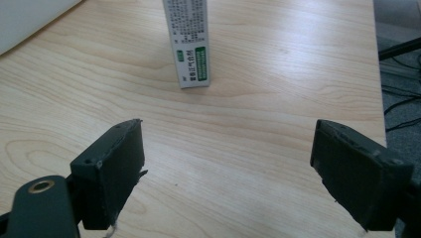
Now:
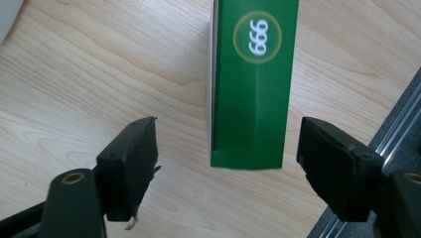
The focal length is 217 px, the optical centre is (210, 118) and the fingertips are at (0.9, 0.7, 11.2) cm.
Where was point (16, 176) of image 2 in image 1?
out of view
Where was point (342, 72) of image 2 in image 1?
[308, 46]
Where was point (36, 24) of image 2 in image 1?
[35, 47]
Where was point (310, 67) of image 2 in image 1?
[276, 46]
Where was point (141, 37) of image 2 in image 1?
[122, 44]
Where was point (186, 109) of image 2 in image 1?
[160, 86]
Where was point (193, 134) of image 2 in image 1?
[169, 106]
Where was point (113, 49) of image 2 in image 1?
[96, 53]
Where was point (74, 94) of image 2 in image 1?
[46, 86]
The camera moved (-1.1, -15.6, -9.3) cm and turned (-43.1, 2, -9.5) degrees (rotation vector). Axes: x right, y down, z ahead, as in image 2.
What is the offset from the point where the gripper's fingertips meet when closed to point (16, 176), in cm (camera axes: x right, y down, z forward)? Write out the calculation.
Match in image 1: out of view, so can't triangulate
Depth ≈ 21.3 cm
Right of the camera ≈ -19.2 cm
Down from the camera ≈ 5.7 cm
From the fingertips = (right, down, depth) - fingertips = (-19.2, 5.7, 21.3) - (0.9, 0.7, 11.2) = (-20.1, 5.0, 10.1) cm
Would closing now pinch that exact spot? no
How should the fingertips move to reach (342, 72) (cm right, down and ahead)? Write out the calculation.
Match in image 1: (308, 46)
Lens distortion: small
With the camera's turn undone = (308, 46) rotated by (43.1, -2, 9.5) degrees = (419, -223)
Disparity in y = -223 - 72 = -295 px
Pixels from centre = -223 - 118 = -341 px
Depth = (focal length · move down - pixels from centre · move ahead) / disparity = (217 · (-15.6) - (-341) · (-9.3)) / (-295) = (-3385.2 - 3171.3) / (-295) = -6556.5 / (-295) = 22.2 cm
Right of the camera ≈ 13.7 cm
Down from the camera ≈ -4.8 cm
From the fingertips = (right, down, depth) - fingertips = (13.7, -4.8, 22.2) - (0.9, 0.7, 11.2) = (12.8, -5.5, 11.0) cm
Would closing now pinch that exact spot? no
